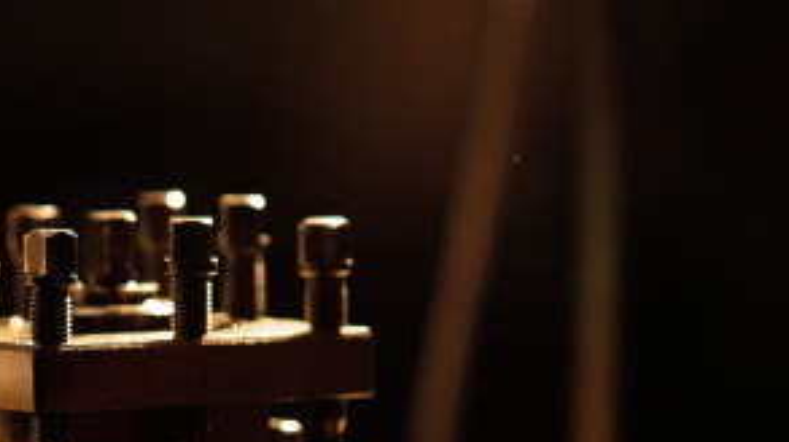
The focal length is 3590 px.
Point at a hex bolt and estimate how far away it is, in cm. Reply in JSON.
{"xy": [243, 254], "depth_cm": 110.7}
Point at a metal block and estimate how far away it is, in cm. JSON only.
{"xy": [117, 367], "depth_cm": 101.6}
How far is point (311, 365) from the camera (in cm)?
105.7
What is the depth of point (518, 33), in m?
1.59
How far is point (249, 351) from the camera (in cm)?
104.2
